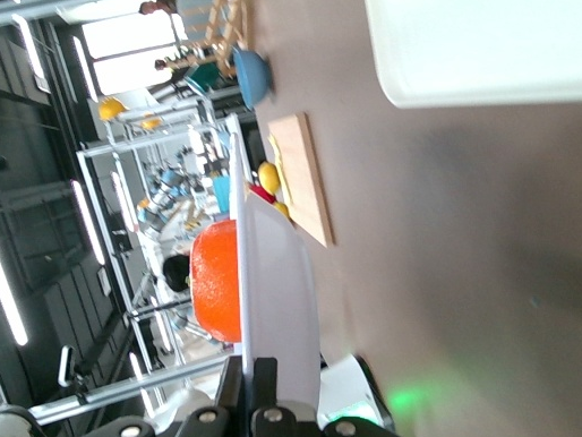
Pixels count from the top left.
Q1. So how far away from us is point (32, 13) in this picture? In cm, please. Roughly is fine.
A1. 115cm

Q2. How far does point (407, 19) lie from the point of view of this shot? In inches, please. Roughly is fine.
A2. 14in

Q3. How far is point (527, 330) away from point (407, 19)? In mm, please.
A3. 247mm

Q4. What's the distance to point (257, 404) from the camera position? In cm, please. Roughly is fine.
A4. 13cm

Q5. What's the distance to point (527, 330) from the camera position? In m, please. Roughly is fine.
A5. 0.30m

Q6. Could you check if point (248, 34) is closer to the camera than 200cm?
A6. yes

